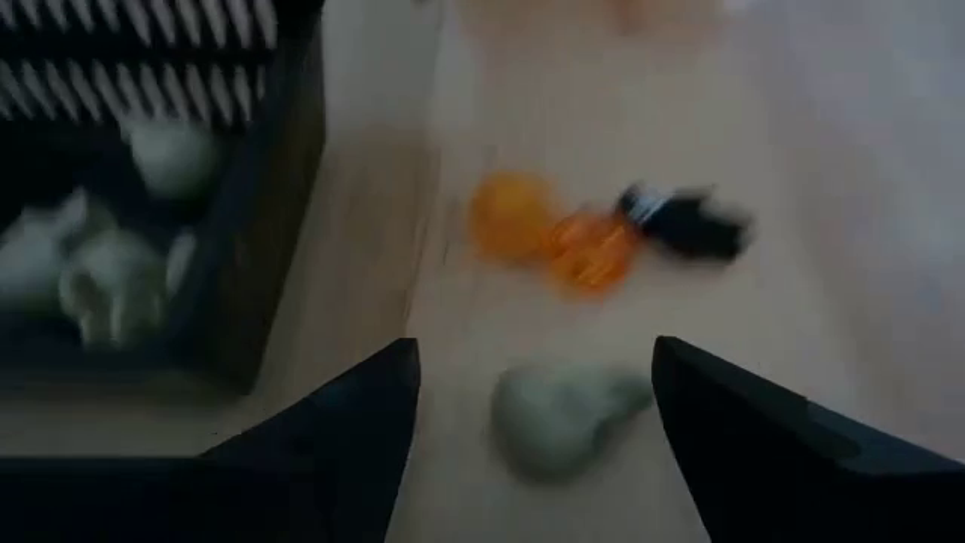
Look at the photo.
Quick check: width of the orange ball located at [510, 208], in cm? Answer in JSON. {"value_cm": 2.2}
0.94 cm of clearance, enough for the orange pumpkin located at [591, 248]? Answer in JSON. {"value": false}
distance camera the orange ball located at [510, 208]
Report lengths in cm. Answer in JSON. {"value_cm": 12.9}
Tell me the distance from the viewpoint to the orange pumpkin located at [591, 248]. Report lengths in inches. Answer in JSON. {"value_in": 5.0}
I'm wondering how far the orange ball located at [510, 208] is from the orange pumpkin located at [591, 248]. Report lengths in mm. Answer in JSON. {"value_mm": 23}
